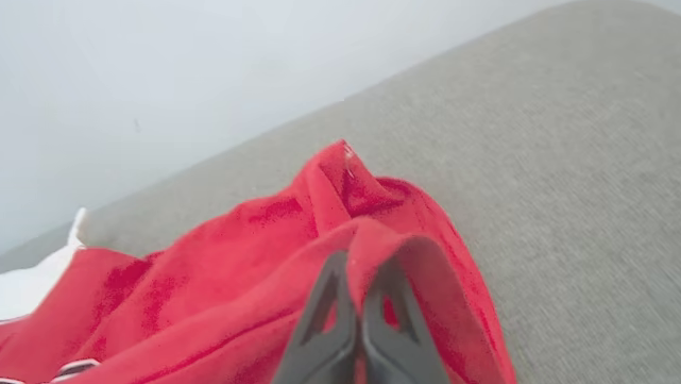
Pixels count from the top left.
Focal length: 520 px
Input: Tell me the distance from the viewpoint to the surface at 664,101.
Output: 31.1 centimeters
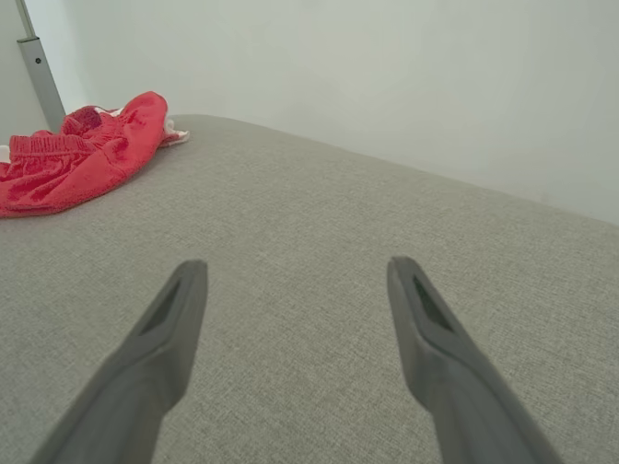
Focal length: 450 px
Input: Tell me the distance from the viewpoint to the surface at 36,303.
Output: 27.7 centimeters
